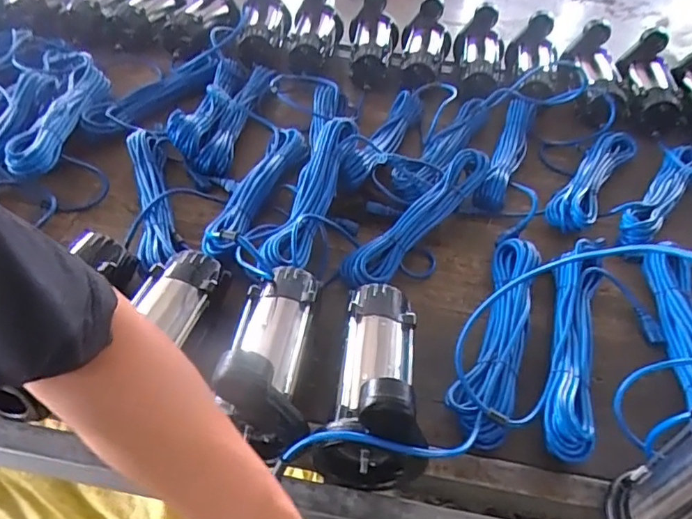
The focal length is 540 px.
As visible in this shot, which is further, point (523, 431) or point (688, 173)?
point (688, 173)

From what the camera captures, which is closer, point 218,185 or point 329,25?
point 218,185

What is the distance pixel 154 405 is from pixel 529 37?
1089 mm

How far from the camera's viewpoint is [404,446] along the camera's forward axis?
1.734 ft

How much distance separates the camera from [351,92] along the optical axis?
1159 mm

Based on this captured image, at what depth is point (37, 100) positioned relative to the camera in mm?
972

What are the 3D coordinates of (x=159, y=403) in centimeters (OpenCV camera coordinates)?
(-14.1, 10.9, 41.0)

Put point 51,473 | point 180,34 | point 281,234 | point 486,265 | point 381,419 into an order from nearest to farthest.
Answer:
point 381,419, point 51,473, point 281,234, point 486,265, point 180,34

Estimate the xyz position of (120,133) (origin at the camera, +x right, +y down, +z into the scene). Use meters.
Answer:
(-0.398, -0.223, 0.949)

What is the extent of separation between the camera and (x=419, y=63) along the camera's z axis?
1070 millimetres

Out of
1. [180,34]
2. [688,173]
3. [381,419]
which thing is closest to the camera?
[381,419]

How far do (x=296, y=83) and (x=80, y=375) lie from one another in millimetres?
876

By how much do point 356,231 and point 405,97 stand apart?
1.166 ft

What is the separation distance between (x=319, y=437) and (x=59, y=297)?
302 mm

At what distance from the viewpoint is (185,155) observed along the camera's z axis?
36.84 inches

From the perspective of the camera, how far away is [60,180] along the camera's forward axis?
86.5 cm

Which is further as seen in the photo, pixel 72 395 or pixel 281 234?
pixel 281 234

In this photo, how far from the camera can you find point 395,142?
1.05m

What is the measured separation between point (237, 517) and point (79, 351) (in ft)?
0.59

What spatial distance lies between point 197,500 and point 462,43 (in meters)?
1.11

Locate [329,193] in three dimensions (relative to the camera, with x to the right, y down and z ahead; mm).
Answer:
(-27, -105, 859)

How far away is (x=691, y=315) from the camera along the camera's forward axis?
77.7 cm

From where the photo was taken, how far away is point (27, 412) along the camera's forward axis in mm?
614
